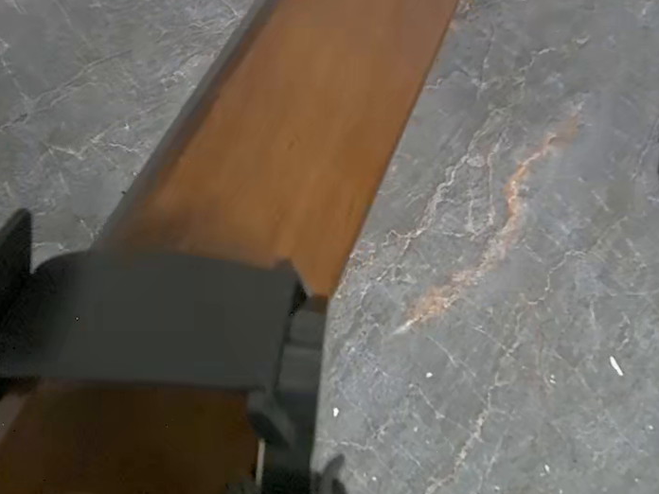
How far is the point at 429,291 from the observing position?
31.3cm

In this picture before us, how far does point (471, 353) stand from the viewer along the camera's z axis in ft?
1.02

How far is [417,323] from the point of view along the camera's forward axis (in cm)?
30.6

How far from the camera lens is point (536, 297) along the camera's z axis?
13.01 inches

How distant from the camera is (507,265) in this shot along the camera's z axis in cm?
33.1

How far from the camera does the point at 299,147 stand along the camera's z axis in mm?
142

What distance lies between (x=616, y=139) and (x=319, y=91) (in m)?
0.29

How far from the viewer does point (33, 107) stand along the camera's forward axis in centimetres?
28.0

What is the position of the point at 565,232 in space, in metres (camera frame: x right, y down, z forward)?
(0.123, -0.010, 0.348)

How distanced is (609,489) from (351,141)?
23.3cm

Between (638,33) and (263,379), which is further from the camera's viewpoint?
(638,33)

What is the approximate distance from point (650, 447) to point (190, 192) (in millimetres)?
280

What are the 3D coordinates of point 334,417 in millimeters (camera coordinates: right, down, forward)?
(1, 65, 282)

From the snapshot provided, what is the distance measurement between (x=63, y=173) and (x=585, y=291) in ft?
0.86

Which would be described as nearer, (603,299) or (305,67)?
(305,67)

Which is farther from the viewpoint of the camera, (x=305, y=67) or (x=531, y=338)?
(x=531, y=338)

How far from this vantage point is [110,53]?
299 millimetres

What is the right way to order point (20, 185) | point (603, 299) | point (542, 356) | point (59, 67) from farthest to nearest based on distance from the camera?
point (603, 299) > point (542, 356) > point (59, 67) > point (20, 185)

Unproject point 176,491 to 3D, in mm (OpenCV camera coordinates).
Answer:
(-24, 34, 101)

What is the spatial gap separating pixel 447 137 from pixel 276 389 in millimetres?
271

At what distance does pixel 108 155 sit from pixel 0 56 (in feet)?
0.23

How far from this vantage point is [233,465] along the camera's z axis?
0.345ft

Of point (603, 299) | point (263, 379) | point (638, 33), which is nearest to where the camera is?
point (263, 379)
